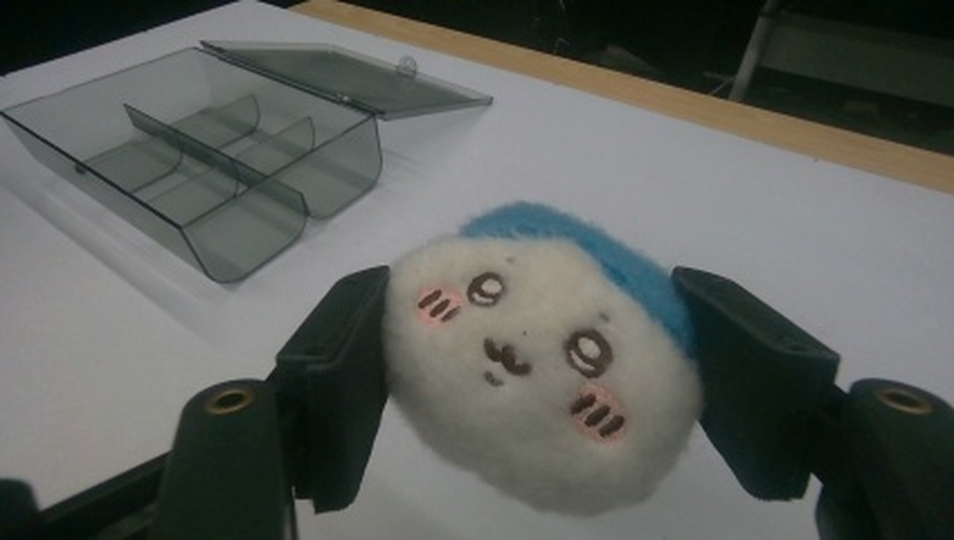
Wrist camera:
Do you know how wide the small plush toy seen at (545, 379) is in cm? A rough figure will do. Answer in JSON.
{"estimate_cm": 6}
What's the distance to the small plush toy seen at (545, 379) from the camera position in cm? A rough figure will do. Answer in JSON.
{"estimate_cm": 7}
